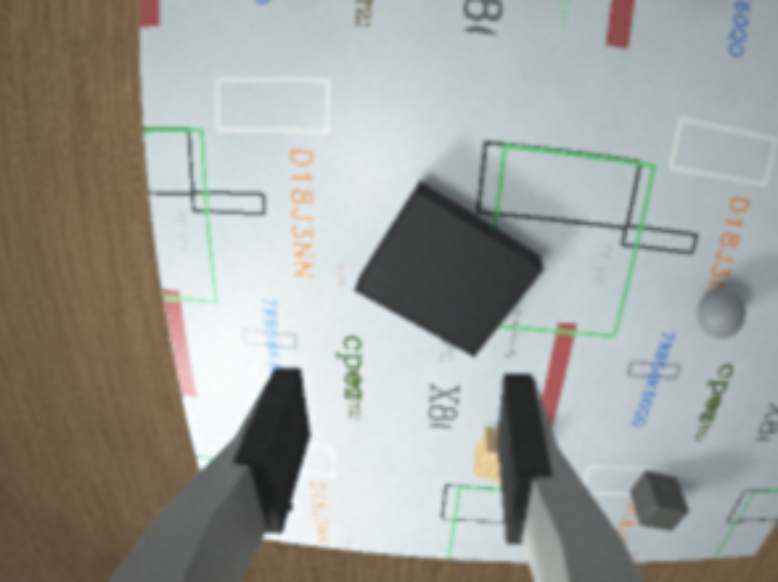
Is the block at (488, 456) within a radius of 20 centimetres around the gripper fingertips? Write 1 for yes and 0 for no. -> 0
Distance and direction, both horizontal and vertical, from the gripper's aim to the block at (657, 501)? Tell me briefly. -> I'd say 20.4 centimetres to the right and 29.6 centimetres down.
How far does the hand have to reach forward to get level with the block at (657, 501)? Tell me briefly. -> Looks like 23.0 centimetres.
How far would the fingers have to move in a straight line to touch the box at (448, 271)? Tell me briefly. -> Estimated at 25.7 centimetres.
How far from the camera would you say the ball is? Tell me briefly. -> Depth: 39.2 centimetres.
